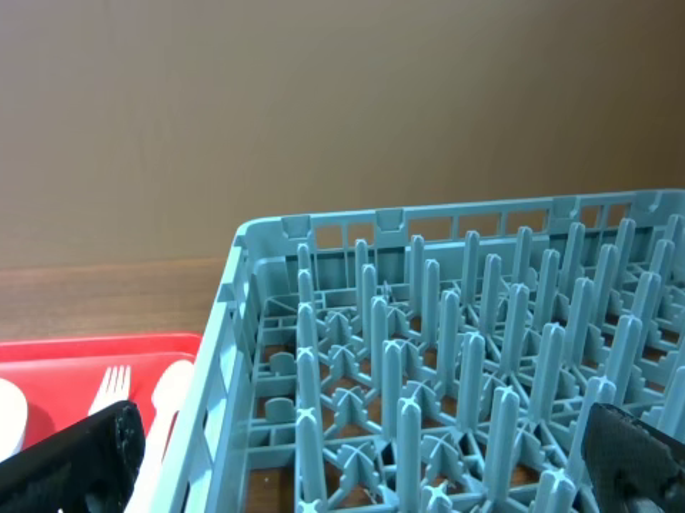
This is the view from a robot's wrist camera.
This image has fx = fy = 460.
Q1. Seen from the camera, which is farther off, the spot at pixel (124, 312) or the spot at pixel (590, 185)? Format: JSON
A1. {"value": "spot at pixel (590, 185)"}

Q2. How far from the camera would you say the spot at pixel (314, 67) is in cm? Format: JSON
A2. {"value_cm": 53.8}

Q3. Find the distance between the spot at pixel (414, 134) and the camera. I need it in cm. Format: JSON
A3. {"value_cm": 57.3}

